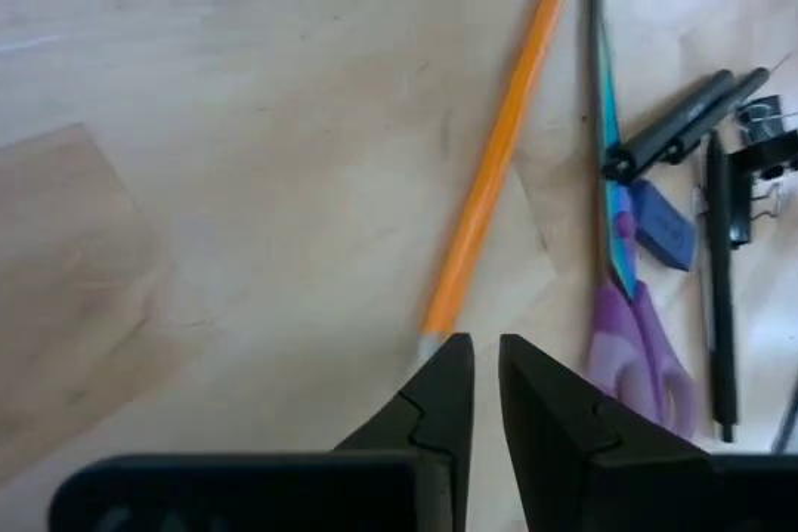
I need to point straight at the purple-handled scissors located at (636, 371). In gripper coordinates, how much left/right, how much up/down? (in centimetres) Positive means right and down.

[5.6, 3.3]

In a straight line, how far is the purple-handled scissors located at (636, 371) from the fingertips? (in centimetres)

7.9

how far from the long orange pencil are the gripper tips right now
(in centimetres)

4.9

